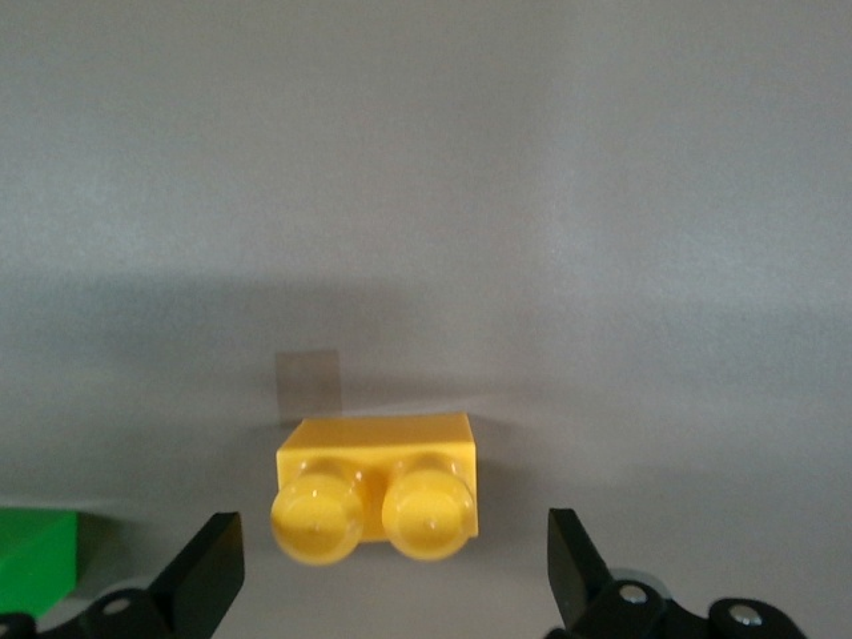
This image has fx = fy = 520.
how far is the green brick at (x=37, y=559) off the gripper centerline, left or right? Use a full sentence.
Answer: The lateral shift required before the jaws line up with the green brick at (x=37, y=559) is 5.0 in to the left.
Relative to the gripper's current aim, how far over and up or down is the block at (x=377, y=487)? Use a full sentence.
Answer: For the TCP to aim directly at the block at (x=377, y=487), the required in-plane correction is 0.3 in to the left and 0.4 in up.
Determine if the end effector, advanced 0.9 in along its pointing direction, would still be short of the green brick at (x=37, y=559).
Answer: no
up or down, gripper frame, gripper line to the green brick at (x=37, y=559), how far
Use a full sentence.
Answer: From the hand camera's perspective, the green brick at (x=37, y=559) is offset from the gripper centerline by 0.8 in down.
